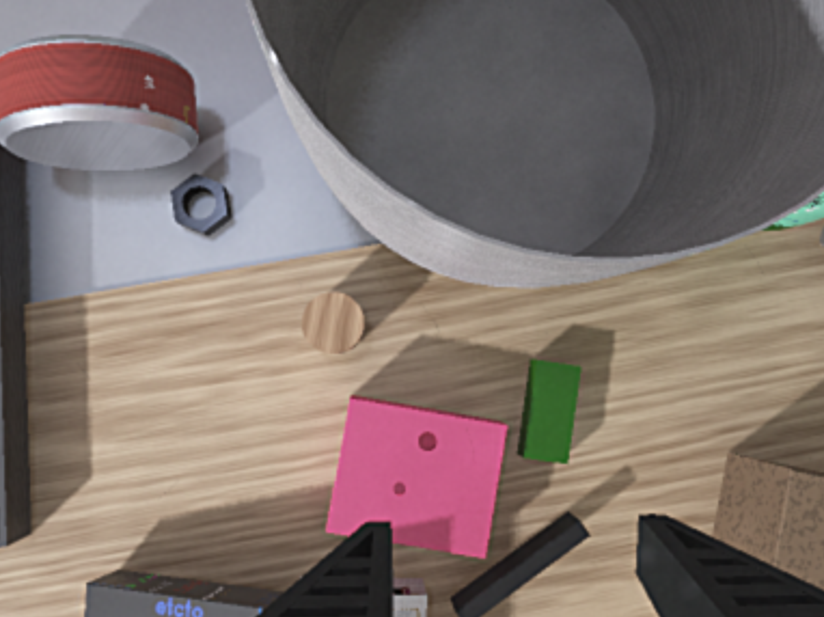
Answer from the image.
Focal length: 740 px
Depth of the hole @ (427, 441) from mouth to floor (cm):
0.5 cm
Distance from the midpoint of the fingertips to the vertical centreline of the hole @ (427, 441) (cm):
0.6 cm
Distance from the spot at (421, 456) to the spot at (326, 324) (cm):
7.6 cm
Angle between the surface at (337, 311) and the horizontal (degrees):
0°
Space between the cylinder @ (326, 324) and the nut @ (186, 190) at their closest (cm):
6.1 cm
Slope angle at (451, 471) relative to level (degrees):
0°
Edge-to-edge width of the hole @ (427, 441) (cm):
0.9 cm
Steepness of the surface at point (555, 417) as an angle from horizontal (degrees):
0°
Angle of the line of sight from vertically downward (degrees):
5°
